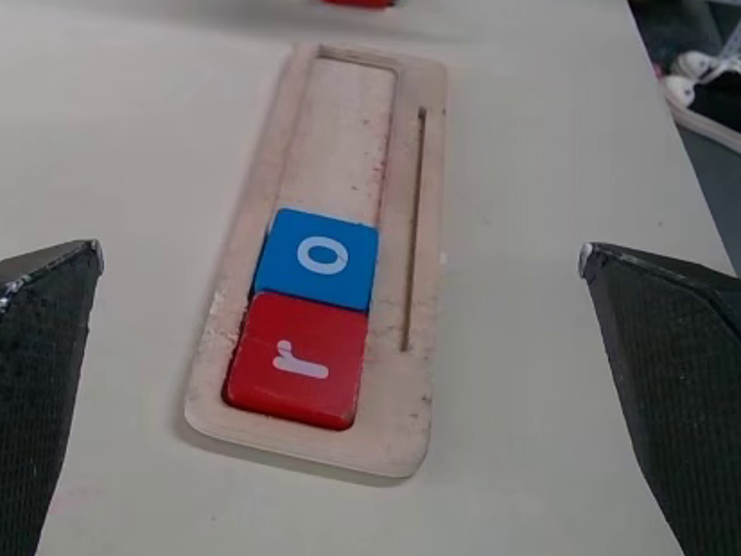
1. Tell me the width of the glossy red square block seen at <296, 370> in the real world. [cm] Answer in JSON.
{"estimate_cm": 3.0}
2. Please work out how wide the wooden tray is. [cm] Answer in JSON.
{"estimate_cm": 6.2}
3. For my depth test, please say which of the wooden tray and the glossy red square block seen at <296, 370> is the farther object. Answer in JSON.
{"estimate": "wooden tray"}
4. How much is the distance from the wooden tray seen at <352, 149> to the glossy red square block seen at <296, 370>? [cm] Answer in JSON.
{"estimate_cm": 9.2}
